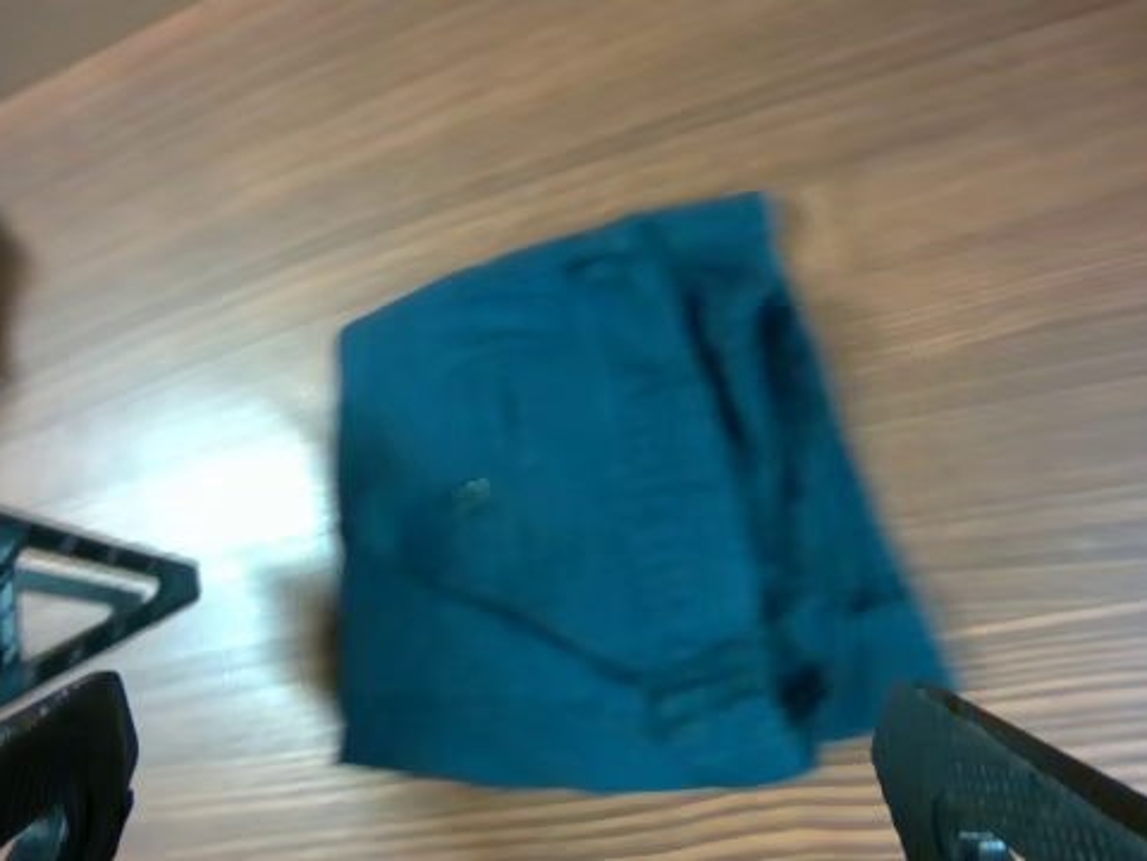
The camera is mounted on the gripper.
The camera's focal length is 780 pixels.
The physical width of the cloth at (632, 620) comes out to 250 mm.
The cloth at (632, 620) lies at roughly 330 mm from the camera.
